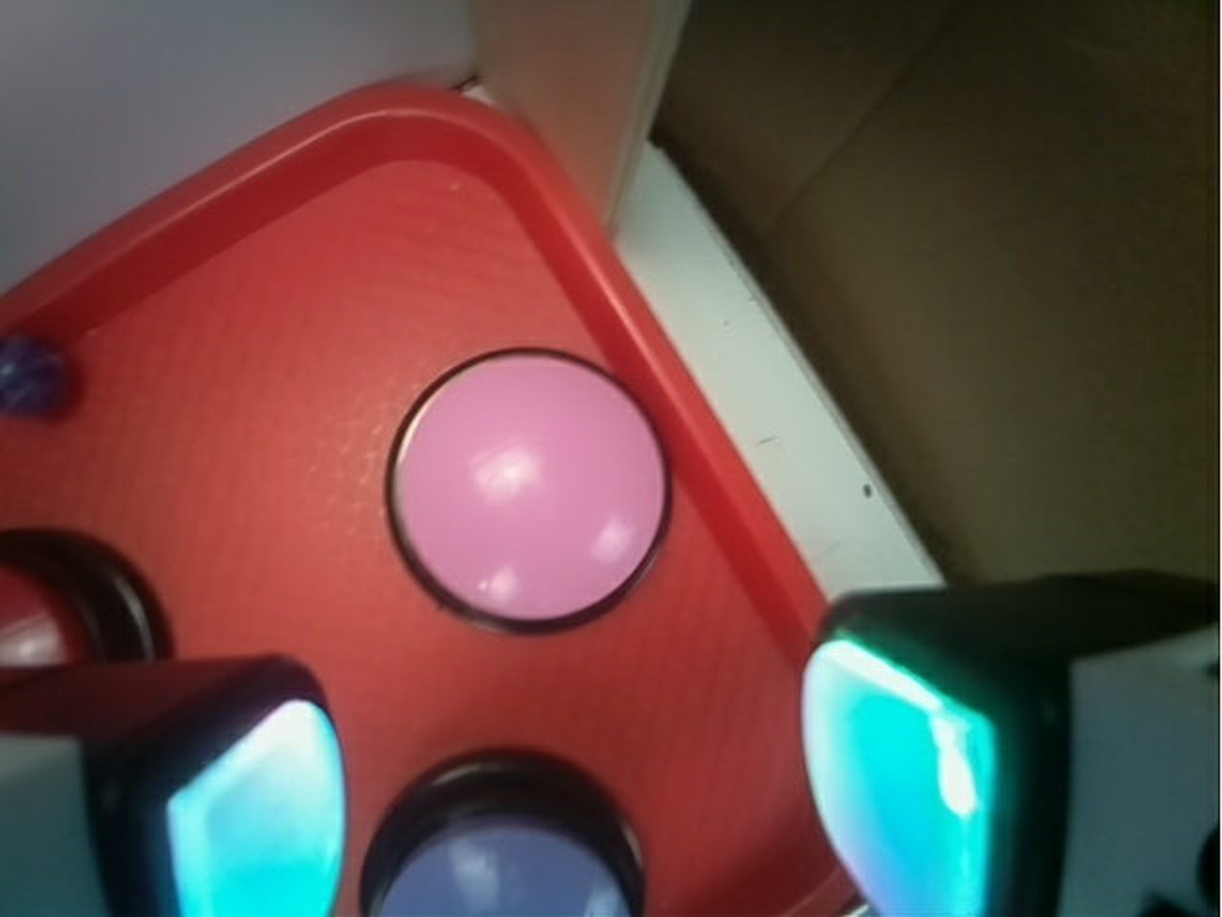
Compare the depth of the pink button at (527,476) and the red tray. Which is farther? the red tray
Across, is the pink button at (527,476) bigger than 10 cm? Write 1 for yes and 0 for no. 0
